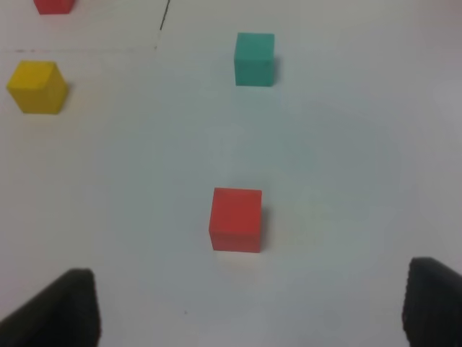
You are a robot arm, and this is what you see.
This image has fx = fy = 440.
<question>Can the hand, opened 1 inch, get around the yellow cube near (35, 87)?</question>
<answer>no</answer>
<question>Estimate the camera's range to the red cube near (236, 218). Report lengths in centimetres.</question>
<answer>around 35.4 centimetres</answer>
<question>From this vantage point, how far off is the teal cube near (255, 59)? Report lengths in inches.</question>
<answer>around 18.0 inches</answer>
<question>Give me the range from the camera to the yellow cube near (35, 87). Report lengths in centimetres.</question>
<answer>around 44.8 centimetres</answer>
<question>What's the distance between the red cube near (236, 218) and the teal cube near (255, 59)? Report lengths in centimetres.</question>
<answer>around 18.8 centimetres</answer>
